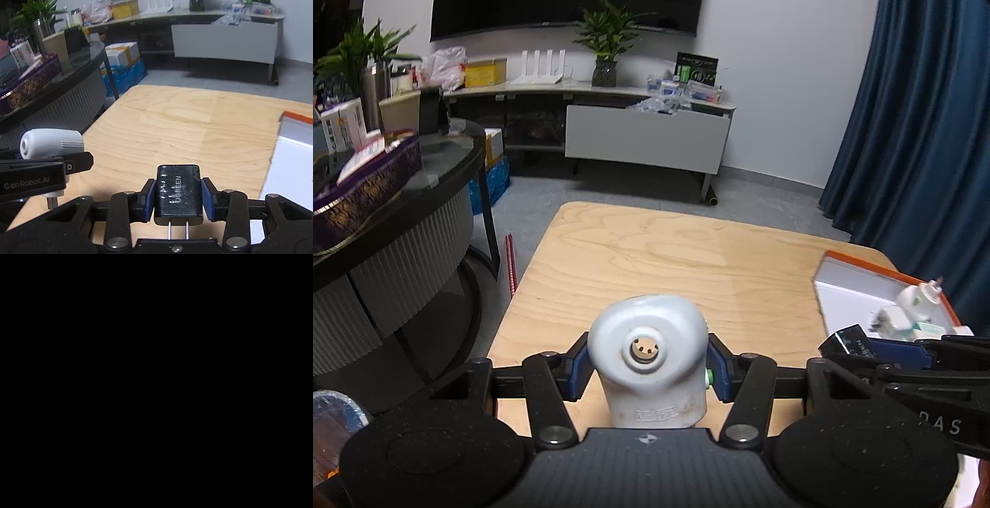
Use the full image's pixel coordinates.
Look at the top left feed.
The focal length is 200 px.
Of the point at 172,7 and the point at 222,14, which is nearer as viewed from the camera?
the point at 222,14

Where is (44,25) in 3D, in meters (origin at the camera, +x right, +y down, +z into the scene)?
(-0.476, -0.424, 0.679)

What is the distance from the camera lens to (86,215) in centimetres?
7.4

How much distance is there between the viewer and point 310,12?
996mm

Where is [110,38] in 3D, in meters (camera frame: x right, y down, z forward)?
(-0.404, -0.746, 1.592)

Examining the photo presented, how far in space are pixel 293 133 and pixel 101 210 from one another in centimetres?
29.9

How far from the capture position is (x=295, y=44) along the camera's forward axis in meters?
1.218

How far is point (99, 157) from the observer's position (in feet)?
1.069

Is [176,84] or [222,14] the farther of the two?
[176,84]

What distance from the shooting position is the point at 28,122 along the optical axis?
50.4 centimetres

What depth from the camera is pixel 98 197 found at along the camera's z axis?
262 millimetres

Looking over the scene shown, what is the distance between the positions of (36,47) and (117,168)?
0.696 m

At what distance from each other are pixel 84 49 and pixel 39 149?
2.392ft

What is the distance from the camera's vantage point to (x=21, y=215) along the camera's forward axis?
9.89 inches

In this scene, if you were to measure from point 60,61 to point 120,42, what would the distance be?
993mm

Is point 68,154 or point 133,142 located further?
point 133,142

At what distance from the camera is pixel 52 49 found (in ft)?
2.150
